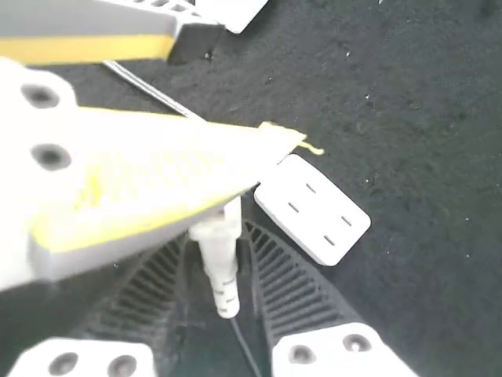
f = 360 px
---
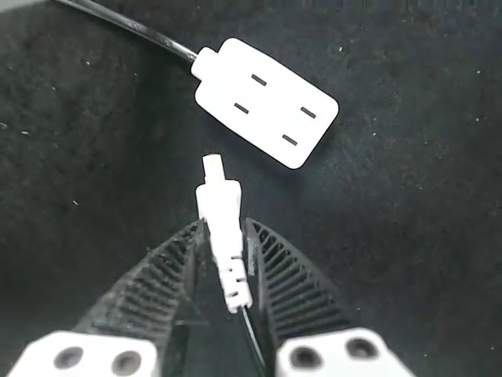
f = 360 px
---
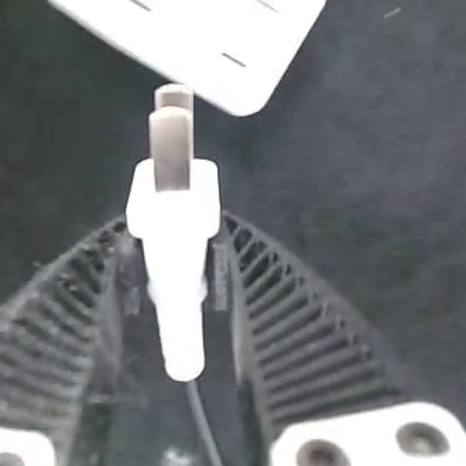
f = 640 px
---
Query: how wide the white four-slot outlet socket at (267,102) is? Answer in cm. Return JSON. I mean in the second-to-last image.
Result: {"result_cm": 3.0}
